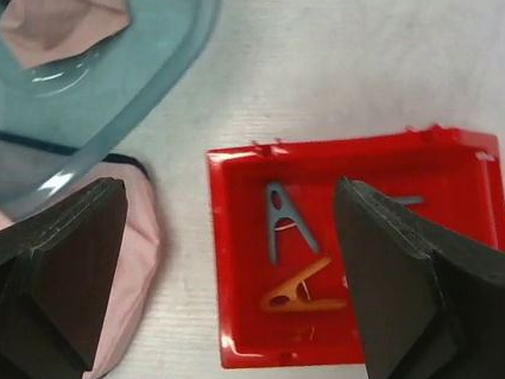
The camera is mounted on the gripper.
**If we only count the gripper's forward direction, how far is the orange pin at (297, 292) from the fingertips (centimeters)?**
3.4

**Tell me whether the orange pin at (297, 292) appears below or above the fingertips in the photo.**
below

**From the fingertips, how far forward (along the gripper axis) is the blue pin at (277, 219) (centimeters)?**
7.5

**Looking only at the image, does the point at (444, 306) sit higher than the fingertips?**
no

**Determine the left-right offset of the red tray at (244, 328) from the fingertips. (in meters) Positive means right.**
0.011

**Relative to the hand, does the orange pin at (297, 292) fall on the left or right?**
right

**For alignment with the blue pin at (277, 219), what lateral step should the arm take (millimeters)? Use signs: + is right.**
36

